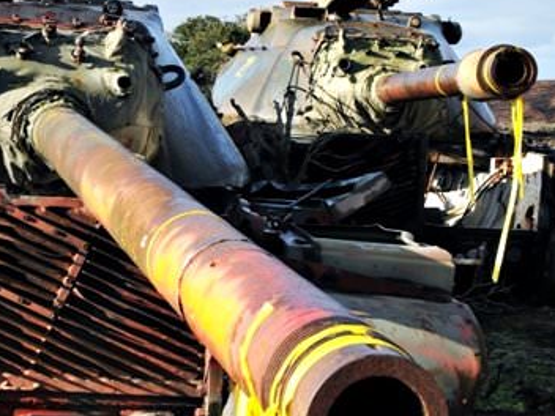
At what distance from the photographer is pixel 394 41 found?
11708 millimetres

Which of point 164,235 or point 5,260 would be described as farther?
point 5,260

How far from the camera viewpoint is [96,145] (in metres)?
4.04

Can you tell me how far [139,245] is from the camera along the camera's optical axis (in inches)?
125

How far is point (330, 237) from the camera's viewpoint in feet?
16.3

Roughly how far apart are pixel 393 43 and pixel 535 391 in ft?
15.3

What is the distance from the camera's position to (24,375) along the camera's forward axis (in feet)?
15.0

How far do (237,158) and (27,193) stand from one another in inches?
71.2

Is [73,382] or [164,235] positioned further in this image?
[73,382]

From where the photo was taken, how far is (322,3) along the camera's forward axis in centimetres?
1303

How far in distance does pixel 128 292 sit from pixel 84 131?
0.65m

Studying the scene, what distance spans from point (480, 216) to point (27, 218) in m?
7.42

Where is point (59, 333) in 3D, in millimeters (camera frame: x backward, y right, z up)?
(-4553, -846, -486)

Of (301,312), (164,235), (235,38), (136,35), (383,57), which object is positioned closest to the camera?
(301,312)

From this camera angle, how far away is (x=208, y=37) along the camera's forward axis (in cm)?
2361

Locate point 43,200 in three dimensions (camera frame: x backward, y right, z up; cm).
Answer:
(-448, -89, 3)

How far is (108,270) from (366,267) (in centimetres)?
101

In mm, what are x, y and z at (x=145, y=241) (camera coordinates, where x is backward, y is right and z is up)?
(-3130, -350, -90)

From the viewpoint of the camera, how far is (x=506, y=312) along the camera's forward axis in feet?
37.0

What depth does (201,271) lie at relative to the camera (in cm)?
275

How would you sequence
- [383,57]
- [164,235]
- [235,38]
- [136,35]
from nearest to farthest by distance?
[164,235], [136,35], [383,57], [235,38]

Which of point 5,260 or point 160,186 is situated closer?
point 160,186

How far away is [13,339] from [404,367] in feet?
8.54
